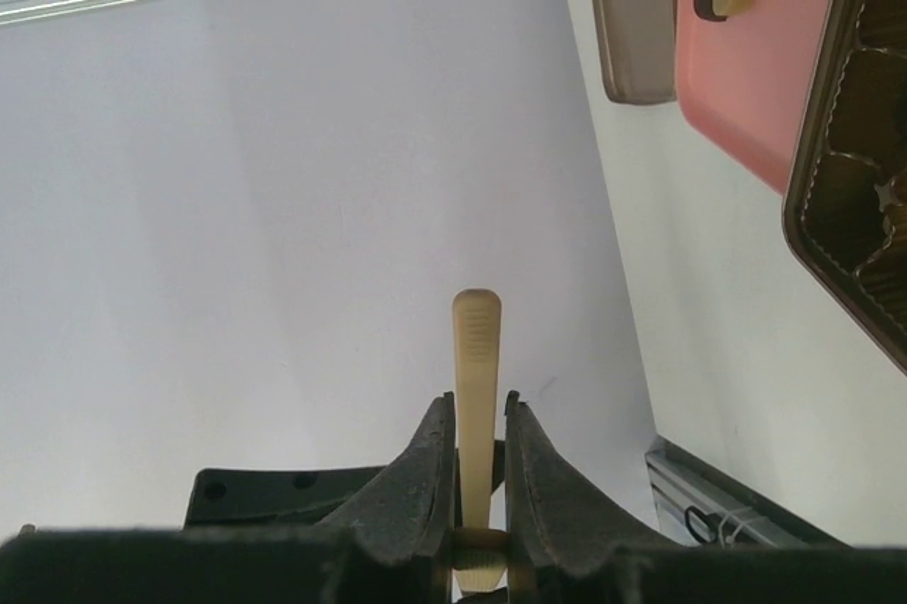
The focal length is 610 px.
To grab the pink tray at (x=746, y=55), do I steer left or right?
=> Right, as far as I can tell.
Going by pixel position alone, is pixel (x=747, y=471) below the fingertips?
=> Yes.
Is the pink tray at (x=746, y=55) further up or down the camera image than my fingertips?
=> The pink tray at (x=746, y=55) is further up in the camera image.
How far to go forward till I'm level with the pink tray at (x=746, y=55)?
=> Around 30.0 cm forward.
